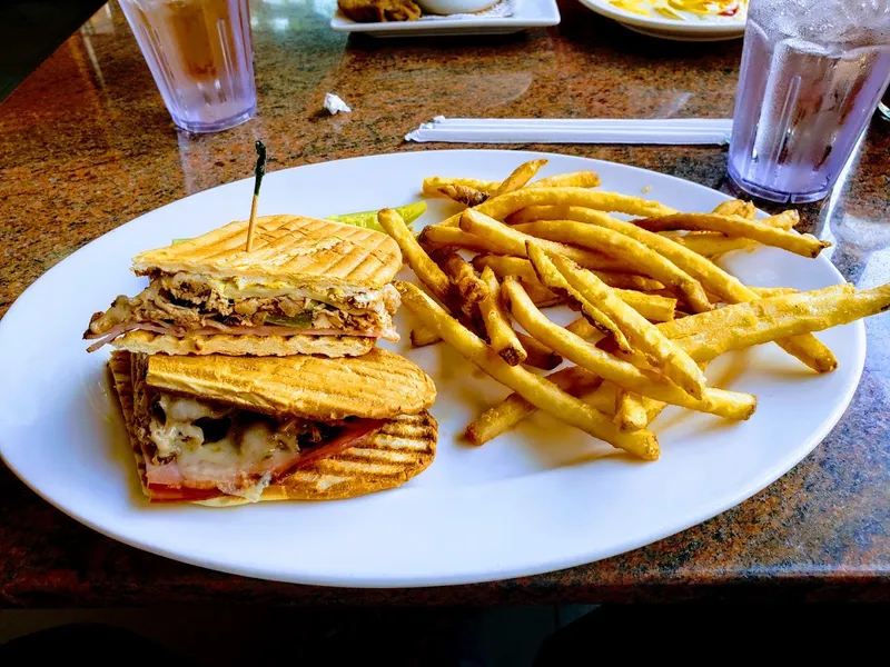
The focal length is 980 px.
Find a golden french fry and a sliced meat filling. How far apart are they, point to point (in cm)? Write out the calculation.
Golden french fry: at (701, 274), depth ~ 40.5 cm
Sliced meat filling: at (248, 311), depth ~ 37.2 cm
Offset across the image ~ 18.0 cm
Depth offset = 40.5 - 37.2 = 3.3 cm
Total distance = sqrt(offset across the image**2 + depth offset**2) = sqrt(18.0**2 + 3.3**2) = 18.3 cm
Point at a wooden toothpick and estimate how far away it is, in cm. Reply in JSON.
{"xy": [256, 191], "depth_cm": 37.0}
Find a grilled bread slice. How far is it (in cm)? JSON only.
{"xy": [324, 473], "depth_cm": 34.9}
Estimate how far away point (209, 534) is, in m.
0.326
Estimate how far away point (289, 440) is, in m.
0.361
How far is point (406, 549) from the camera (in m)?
0.325
